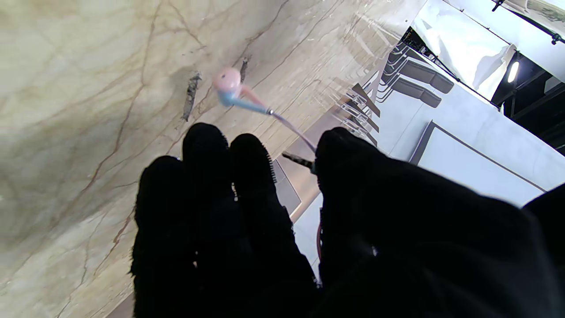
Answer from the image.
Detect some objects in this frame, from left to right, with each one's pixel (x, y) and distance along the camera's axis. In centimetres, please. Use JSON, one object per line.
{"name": "gray chair", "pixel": [401, 85], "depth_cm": 100.9}
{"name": "gray chair", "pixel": [412, 69], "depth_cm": 104.1}
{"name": "white board", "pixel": [438, 151], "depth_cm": 84.0}
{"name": "white board", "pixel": [480, 58], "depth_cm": 337.9}

